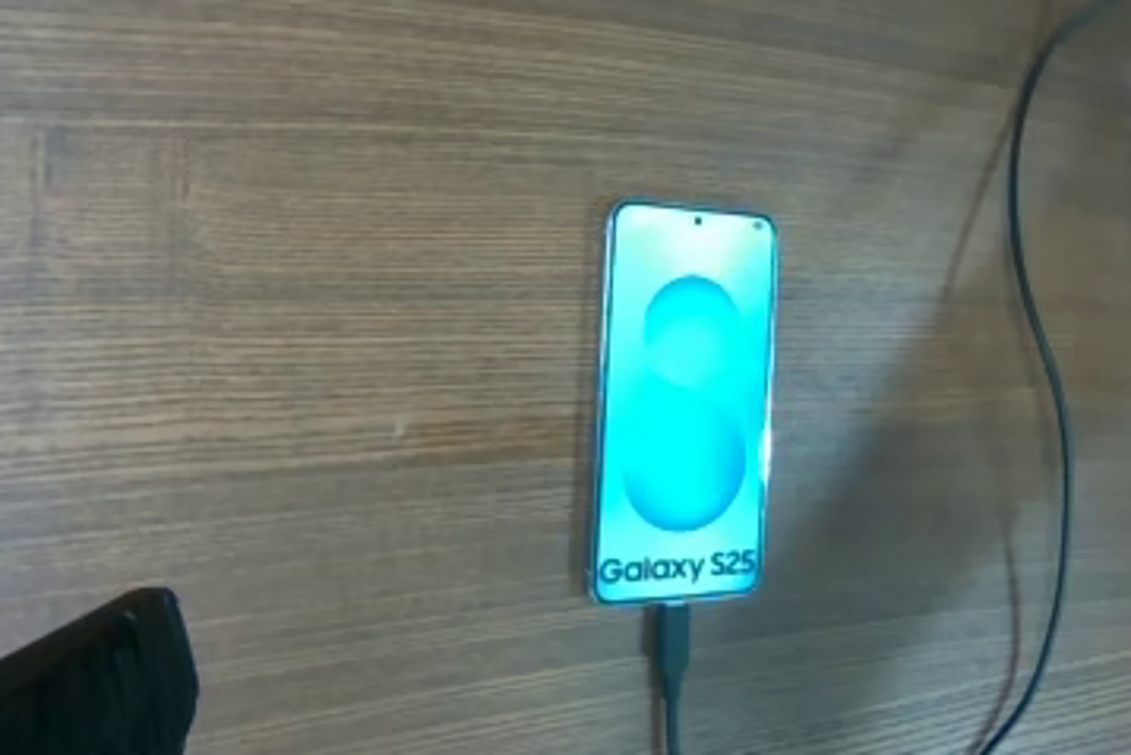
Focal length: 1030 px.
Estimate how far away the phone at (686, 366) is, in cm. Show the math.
Real size ≈ 14.4 cm
Endpoints: (675, 599), (695, 210)
Apparent size = √((695 − 675)² + (599 − 210)²) = 390 px
Distance from the camera = focal length × real size / apparent size = 1030 × 14.4 / 390 = 38.0 cm
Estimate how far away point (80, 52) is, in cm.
29.9
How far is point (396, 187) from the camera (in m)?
0.34
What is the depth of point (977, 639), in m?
0.46
